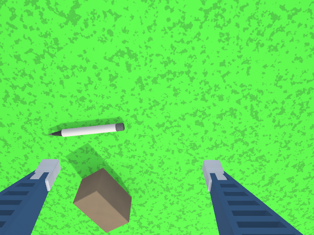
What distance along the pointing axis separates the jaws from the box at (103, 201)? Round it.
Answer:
6 inches more.
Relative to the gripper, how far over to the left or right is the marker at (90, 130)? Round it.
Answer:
Maybe 3 inches to the left.
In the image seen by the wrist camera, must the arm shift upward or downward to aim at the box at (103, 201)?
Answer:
Down.
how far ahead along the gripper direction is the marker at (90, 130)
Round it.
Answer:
That'd be 8 inches.
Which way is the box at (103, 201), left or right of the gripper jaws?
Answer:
left
